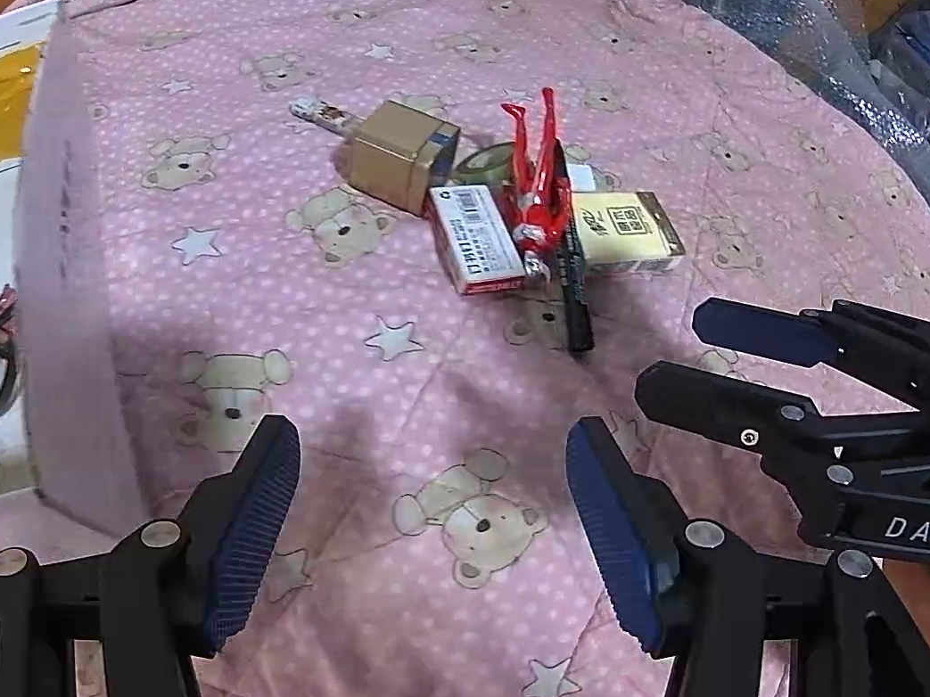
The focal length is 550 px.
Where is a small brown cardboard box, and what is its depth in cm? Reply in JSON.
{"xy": [402, 159], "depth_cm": 31.2}
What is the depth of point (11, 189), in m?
0.303
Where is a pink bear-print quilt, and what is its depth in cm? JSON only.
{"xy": [432, 393], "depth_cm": 26.7}
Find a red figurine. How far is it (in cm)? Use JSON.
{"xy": [536, 178], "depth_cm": 31.4}
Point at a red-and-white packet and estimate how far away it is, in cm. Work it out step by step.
Location: (480, 250)
Endpoints: (439, 250), (506, 227)
Span in the image = √((506 − 439)² + (250 − 227)²) = 71 px
True span ≈ 4.2 cm
Depth = focal length × true span / span in the image = 550 × 4.2 / 71 = 32.5 cm
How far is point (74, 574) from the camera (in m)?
0.065
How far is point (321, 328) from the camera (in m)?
0.279
